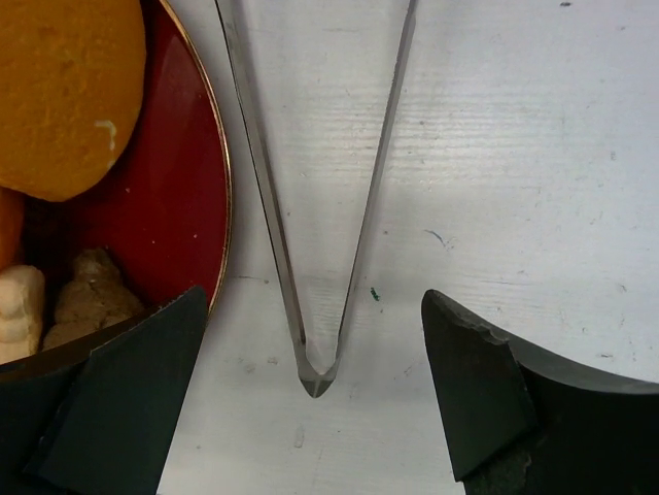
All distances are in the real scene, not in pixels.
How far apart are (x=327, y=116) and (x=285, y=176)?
3.9cm

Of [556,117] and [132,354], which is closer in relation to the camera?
[132,354]

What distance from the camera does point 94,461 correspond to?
0.080 m

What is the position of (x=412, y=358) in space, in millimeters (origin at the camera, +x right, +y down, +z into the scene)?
(46, 59, 226)

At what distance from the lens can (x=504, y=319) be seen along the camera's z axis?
0.703 feet

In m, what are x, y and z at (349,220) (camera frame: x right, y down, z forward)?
(0.010, -0.018, 0.218)

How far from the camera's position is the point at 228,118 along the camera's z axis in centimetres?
21.8

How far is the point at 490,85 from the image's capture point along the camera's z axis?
0.195 m

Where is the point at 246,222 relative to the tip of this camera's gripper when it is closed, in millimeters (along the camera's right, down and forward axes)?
(-40, -34, 77)

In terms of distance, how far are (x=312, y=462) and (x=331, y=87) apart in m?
0.219

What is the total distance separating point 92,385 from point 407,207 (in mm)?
167

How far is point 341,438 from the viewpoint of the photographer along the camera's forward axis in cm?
24.2

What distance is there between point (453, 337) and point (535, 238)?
0.119 m

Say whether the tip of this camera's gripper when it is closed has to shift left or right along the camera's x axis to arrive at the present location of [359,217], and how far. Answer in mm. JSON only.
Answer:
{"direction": "right", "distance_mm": 22}

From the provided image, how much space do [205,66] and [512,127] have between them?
0.532 feet

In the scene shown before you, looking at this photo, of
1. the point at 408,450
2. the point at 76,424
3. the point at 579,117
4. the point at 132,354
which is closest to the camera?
the point at 76,424

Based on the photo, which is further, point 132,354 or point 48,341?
point 48,341

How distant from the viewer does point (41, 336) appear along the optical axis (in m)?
0.210

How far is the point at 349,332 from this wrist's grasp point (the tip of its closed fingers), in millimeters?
86

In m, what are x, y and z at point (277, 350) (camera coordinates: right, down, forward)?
(-0.031, 0.057, 0.238)

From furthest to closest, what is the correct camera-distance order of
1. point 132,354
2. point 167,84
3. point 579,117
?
point 167,84 > point 579,117 > point 132,354

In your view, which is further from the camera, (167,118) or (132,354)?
(167,118)

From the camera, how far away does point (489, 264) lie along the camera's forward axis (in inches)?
8.28

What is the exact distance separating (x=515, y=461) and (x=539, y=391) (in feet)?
0.060

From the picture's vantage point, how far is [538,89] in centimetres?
19.2

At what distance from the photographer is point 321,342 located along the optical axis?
23.3 centimetres

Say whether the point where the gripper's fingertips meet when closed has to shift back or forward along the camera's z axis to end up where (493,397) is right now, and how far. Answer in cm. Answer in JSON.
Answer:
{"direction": "back", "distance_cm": 6.4}
